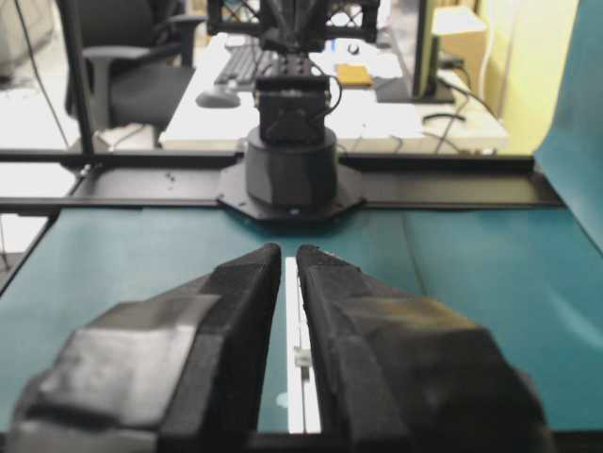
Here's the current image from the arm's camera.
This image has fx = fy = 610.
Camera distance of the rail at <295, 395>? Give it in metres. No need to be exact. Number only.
0.51
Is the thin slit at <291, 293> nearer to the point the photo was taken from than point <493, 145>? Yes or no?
Yes.
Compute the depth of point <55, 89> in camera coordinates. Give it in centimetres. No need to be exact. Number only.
282
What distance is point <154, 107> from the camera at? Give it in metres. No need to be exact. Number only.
1.87
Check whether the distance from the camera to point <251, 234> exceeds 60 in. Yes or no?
No.
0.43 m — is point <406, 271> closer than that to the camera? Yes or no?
No.
